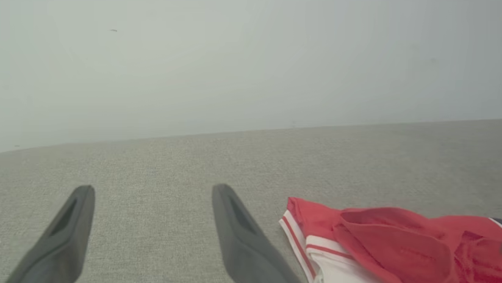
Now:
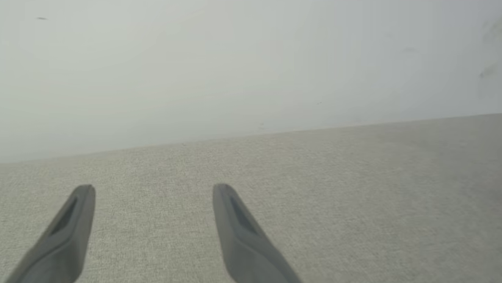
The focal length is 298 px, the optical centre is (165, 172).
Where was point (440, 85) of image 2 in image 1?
[465, 91]
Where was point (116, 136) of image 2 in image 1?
[167, 128]
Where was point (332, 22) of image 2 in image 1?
[360, 34]
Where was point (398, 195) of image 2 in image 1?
[396, 169]
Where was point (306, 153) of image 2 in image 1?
[327, 140]
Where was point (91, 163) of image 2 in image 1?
[153, 142]
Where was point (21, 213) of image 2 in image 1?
[107, 172]
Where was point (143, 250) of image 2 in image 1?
[198, 194]
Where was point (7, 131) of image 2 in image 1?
[79, 120]
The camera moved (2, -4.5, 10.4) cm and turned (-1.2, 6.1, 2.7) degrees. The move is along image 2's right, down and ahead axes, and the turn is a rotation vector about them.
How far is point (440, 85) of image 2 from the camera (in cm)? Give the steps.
Match in image 1: (465, 91)
Lens distortion: too large to triangulate
Depth by eye ≈ 57.8 cm
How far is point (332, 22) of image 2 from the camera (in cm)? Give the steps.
Match in image 1: (360, 34)
Lens distortion: small
Corrected for the turn = (360, 34) rotated by (1.2, -6.1, -2.7) degrees = (313, 27)
Disparity in x = 313 - 332 = -19 px
Pixels from centre = 313 - 165 = 148 px
Depth = (focal length · move right - pixels from centre · move ahead) / disparity = (298 · 2 - 148 · 10.4) / (-19) = (596 - 1539.2) / (-19) = -943.2 / (-19) = 49.6 cm
